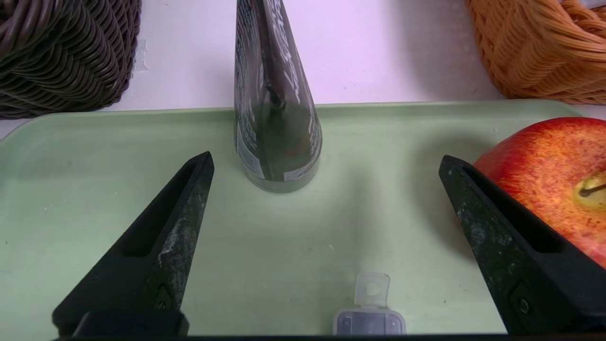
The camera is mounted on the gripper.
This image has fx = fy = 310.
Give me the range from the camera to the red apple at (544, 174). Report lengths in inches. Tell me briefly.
In camera coordinates, the red apple at (544, 174) has a depth of 4.8 in.

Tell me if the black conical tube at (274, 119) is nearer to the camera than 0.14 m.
yes

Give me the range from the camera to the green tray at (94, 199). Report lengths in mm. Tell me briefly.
From the viewpoint of this photo, the green tray at (94, 199) is 188 mm away.

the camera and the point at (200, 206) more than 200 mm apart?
no

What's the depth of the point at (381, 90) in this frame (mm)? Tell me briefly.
The z-distance from the camera to the point at (381, 90) is 221 mm.

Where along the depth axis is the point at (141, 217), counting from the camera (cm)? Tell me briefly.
Seen from the camera, the point at (141, 217) lies at a depth of 8.5 cm.

